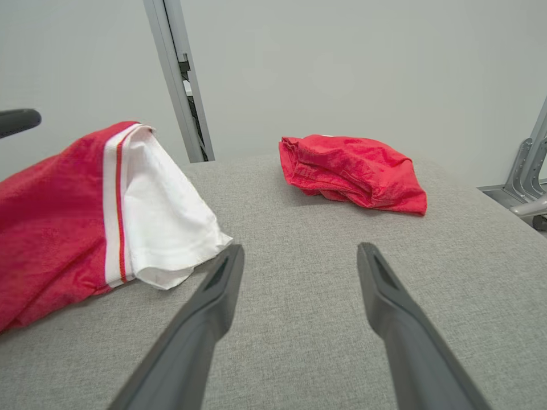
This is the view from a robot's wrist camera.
Input: What's the range from the camera to the garment near [34, 228]? (in inches)
Output: 8.4 inches
Input: If I drew a straight line from the spot at pixel [107, 214] to the garment near [34, 228], how long would it be? (in inches)
Output: 1.9 inches
Input: What is the distance between the camera and the spot at pixel [98, 339]? (in inches)
Output: 7.6 inches
